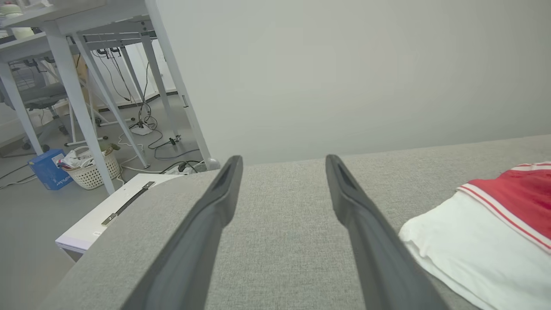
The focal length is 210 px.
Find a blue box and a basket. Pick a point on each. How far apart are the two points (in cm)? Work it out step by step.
Blue box: at (54, 178), depth ≈ 110.8 cm
Basket: at (87, 177), depth ≈ 104.7 cm
Gap in the image plane ≈ 25.9 cm
Depth gap = 110.8 - 104.7 = 6.1 cm
Distance = √(gap in the image plane² + depth gap²) = √(25.9² + 6.1²) = 26.6 cm
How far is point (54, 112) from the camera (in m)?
1.827
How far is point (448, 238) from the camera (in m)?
0.196
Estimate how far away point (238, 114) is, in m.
0.583
